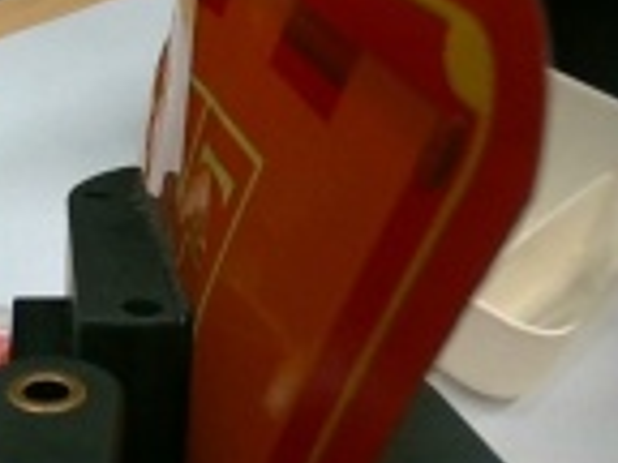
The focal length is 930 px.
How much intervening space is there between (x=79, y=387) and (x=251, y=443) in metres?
0.015

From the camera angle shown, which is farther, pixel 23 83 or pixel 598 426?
pixel 23 83

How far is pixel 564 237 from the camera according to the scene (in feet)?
1.624

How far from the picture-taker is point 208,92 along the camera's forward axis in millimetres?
94

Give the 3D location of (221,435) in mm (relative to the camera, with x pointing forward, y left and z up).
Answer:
(80, 8, -18)

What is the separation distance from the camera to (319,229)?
0.224 feet

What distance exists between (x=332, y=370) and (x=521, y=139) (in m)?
0.020

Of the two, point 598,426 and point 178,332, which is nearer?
point 178,332

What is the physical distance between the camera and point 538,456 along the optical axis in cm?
42.1

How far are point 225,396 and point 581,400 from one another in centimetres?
40.4

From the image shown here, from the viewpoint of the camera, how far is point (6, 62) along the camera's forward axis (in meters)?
0.582

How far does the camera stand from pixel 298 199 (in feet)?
0.238

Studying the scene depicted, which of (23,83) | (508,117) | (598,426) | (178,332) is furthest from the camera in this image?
(23,83)

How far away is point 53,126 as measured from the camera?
21.05 inches

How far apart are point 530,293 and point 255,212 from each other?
0.427 metres

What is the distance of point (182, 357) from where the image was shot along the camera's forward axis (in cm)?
8.8

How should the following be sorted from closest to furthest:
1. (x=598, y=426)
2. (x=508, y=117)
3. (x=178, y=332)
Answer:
(x=508, y=117), (x=178, y=332), (x=598, y=426)

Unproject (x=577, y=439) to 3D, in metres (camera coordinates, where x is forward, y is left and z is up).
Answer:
(0.437, -0.113, -0.091)

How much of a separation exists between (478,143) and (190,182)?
48 mm

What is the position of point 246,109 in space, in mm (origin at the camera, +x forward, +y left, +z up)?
(85, 6, 11)

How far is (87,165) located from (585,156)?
25.5 cm

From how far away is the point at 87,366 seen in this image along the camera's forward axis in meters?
0.080
